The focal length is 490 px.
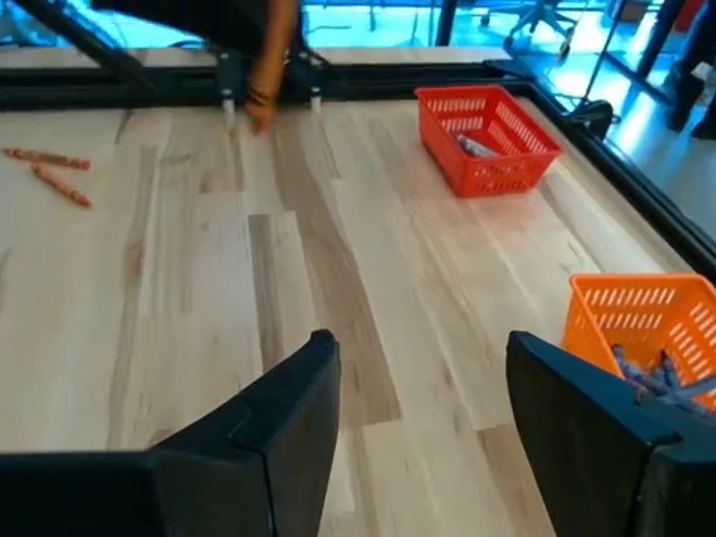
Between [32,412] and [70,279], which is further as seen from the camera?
[70,279]

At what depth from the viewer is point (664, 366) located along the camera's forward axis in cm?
35.3

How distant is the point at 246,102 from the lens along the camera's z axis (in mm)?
589

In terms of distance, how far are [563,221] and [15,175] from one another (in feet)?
1.786

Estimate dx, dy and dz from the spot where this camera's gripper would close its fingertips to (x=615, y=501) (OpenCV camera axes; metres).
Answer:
(0.018, 0.014, -0.044)

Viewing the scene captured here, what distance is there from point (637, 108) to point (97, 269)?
313.9 cm

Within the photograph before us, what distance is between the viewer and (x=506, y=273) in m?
0.428

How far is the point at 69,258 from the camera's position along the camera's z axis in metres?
0.410

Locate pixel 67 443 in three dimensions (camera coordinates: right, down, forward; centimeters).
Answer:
(-17.5, 10.6, 30.1)

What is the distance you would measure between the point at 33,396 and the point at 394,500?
240 millimetres

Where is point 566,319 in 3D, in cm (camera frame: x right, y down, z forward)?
(16.1, 4.0, 36.5)

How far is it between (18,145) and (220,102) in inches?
8.53

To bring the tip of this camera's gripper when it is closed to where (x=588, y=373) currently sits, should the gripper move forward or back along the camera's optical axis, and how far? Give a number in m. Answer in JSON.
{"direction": "back", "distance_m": 0.028}

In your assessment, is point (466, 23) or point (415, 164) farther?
point (466, 23)

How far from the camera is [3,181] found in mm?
474

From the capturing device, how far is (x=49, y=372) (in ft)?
1.097

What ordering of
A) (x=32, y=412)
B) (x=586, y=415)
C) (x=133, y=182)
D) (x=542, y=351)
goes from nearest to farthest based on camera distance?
(x=586, y=415) → (x=542, y=351) → (x=32, y=412) → (x=133, y=182)

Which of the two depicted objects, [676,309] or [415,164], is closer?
[676,309]

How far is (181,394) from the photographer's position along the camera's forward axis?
32.8cm

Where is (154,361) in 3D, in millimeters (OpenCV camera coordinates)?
(-141, 65, 345)

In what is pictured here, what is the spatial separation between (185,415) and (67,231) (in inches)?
8.72

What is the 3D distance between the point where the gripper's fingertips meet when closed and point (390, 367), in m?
0.250

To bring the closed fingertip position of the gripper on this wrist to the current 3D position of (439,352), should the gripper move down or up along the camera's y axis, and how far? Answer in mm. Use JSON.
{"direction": "down", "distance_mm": 45}

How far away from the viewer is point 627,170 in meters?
0.539

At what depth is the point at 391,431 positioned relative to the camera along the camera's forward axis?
1.038 ft

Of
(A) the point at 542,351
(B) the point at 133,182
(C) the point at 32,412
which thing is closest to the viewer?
(A) the point at 542,351

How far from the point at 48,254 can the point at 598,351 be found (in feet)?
1.418
